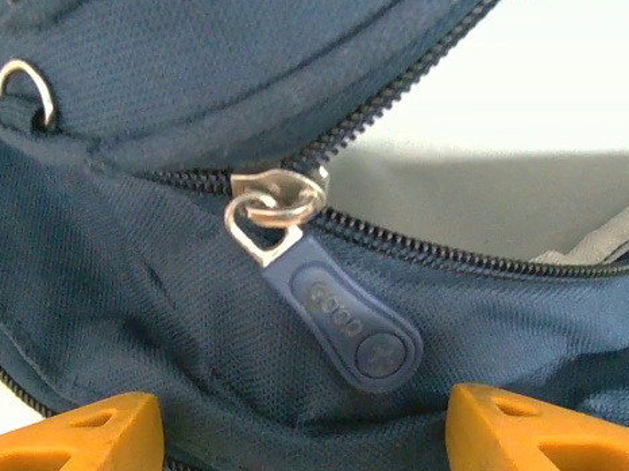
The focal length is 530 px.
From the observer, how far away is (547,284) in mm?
105

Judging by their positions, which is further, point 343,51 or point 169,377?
point 169,377

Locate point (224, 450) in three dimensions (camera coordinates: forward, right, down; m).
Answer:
(0.099, -0.017, 0.040)

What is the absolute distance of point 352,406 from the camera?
0.099 m

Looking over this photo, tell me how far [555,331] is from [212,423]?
7.0 cm

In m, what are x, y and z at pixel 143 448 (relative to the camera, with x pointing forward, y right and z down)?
(0.085, -0.028, 0.034)

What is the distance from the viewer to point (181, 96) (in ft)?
0.245

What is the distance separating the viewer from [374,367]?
9.1 cm

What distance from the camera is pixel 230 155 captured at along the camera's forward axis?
7.9 centimetres

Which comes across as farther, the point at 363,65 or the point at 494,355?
the point at 494,355

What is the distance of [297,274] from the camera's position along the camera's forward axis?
0.085 meters

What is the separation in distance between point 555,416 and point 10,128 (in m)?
0.095

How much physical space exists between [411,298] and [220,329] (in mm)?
35

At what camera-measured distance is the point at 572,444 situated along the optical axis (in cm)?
7.3

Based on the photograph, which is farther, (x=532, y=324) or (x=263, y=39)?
(x=532, y=324)

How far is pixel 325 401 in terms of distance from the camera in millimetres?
98

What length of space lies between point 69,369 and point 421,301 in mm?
70

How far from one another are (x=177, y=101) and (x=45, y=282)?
58 millimetres

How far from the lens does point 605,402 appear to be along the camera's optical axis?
0.109 metres

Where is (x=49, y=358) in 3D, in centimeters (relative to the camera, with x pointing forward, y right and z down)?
(10.4, -5.3, 2.5)

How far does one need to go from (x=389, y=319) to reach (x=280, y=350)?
0.068ft
